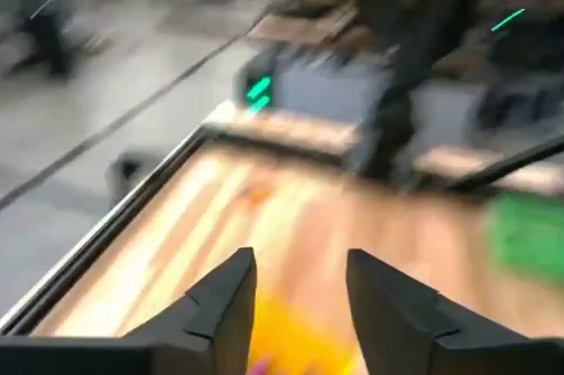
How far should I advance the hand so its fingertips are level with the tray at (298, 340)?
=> 8.7 in
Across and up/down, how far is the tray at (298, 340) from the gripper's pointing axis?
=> right: 0.7 in; down: 8.5 in
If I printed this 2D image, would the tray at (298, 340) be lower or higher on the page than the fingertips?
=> lower
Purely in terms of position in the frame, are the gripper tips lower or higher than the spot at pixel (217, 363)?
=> higher
